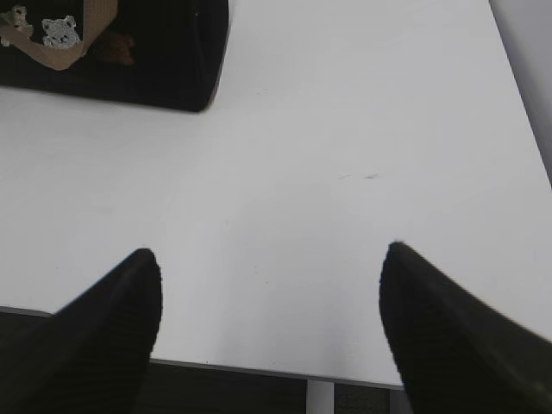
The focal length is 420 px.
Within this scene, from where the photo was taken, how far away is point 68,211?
1.137 ft

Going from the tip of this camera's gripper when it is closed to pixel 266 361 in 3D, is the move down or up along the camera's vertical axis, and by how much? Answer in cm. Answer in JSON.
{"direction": "down", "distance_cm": 9.3}

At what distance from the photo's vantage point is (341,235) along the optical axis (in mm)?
352

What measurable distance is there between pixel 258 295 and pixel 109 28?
0.791 feet

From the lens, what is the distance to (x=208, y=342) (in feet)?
0.98

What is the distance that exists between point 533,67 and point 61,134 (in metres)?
0.50

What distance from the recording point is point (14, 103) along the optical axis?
1.317ft

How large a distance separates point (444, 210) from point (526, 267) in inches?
3.03

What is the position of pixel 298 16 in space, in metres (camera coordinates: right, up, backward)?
(0.024, 0.204, -0.495)

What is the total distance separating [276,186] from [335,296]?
10.7cm

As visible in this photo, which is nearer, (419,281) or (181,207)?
(419,281)

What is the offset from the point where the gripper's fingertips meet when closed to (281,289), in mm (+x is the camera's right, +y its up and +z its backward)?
(4, -49, -203)

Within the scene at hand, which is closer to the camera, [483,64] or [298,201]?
[298,201]

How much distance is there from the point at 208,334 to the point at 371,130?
0.789 ft

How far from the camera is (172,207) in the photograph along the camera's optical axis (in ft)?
1.17

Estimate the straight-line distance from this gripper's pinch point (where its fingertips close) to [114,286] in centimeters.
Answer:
4.5

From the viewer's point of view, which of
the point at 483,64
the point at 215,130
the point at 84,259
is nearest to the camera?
the point at 84,259

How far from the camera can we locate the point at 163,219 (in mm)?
348

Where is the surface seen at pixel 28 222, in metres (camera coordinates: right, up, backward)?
(-0.198, -0.024, -0.340)

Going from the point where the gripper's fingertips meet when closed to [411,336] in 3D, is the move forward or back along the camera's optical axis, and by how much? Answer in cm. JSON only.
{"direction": "back", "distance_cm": 2.0}

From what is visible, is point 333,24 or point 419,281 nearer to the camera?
point 419,281

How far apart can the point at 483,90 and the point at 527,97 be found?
0.05 meters

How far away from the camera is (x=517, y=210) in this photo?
1.233 ft

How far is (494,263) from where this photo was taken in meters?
0.35

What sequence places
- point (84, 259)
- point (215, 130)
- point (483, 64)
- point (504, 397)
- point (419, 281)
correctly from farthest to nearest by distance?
point (483, 64)
point (215, 130)
point (84, 259)
point (419, 281)
point (504, 397)

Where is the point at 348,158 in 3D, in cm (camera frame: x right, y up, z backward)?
(6.5, 3.1, -39.4)

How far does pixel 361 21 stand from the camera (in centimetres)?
49.6
